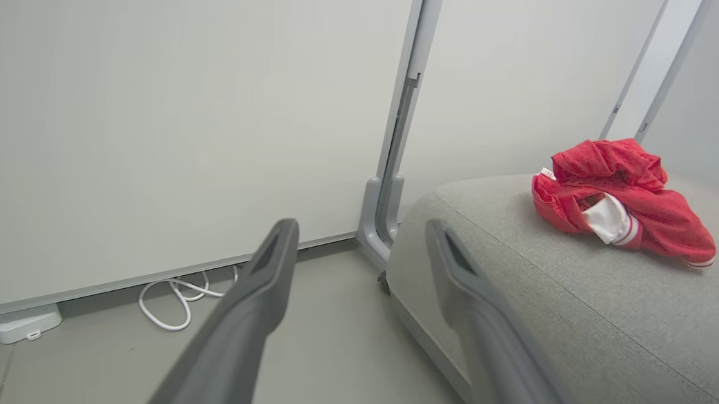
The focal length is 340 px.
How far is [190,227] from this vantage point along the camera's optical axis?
2.201 feet

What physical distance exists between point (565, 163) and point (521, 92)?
2.038 ft

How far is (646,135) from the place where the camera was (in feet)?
4.175

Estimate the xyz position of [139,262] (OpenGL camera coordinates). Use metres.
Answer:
(-0.421, -0.116, -0.648)

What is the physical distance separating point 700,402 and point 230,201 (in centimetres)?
73.4

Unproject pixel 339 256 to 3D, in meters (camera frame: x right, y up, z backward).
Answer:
(-0.054, -0.152, -0.943)

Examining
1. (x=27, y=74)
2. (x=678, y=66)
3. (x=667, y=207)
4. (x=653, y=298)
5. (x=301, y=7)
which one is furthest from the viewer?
(x=678, y=66)

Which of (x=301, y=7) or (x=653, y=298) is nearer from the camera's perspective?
(x=653, y=298)

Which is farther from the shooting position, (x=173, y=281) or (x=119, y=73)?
(x=173, y=281)

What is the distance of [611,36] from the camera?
3.516 feet

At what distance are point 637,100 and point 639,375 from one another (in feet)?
4.572

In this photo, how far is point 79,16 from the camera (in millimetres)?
445

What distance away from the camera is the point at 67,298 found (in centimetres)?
60.8

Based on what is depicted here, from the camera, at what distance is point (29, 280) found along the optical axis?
56.2 cm

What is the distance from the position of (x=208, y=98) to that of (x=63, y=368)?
51.8cm

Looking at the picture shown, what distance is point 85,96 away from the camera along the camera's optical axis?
489 millimetres

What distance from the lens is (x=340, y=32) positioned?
2.095 feet

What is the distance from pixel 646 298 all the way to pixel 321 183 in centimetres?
61.3

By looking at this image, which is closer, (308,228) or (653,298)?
(653,298)

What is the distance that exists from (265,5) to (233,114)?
0.620 feet

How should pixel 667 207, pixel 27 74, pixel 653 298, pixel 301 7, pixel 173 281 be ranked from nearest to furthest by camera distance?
pixel 653 298, pixel 667 207, pixel 27 74, pixel 301 7, pixel 173 281

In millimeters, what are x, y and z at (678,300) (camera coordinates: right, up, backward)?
(373, -116, -364)

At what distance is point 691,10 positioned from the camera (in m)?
1.078
